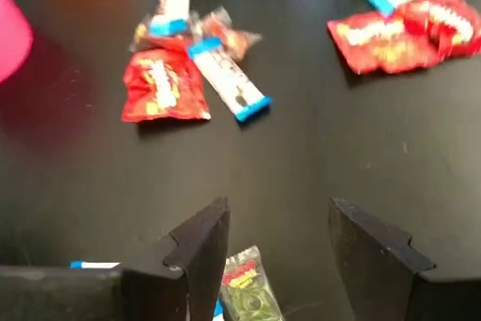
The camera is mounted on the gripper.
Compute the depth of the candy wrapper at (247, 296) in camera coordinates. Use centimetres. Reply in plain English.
20 cm, roughly.
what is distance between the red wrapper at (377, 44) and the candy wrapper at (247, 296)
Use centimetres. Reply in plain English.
Estimated: 25 cm.
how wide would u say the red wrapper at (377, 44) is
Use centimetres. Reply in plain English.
Best guess: 8 cm.
